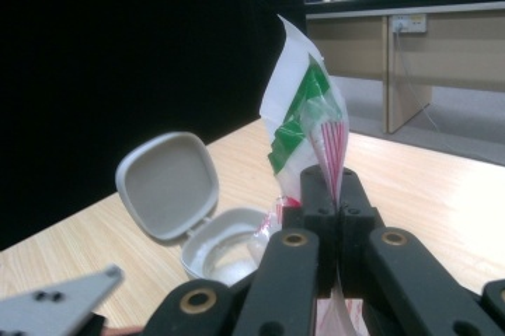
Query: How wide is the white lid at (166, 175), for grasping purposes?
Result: ~7.6 cm
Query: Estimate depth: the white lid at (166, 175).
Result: ~23.0 cm
